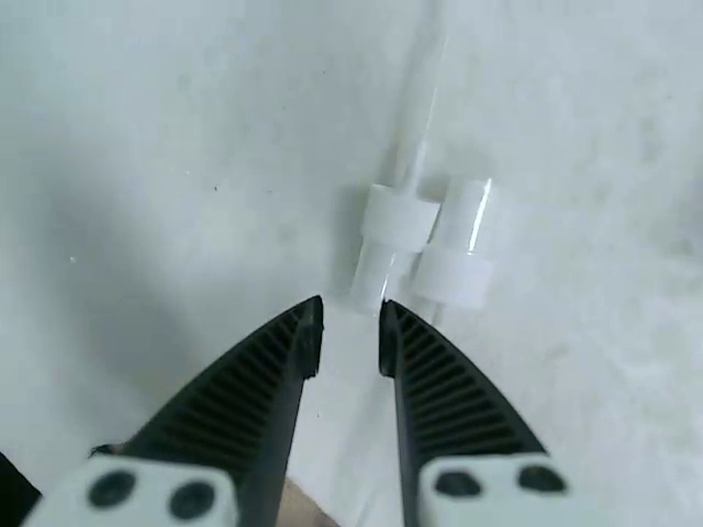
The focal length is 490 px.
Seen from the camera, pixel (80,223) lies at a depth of 9.0 inches.
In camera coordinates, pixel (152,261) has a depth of 8.6 inches.
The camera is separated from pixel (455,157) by 7.1 inches.
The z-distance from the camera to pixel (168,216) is 8.5 inches.
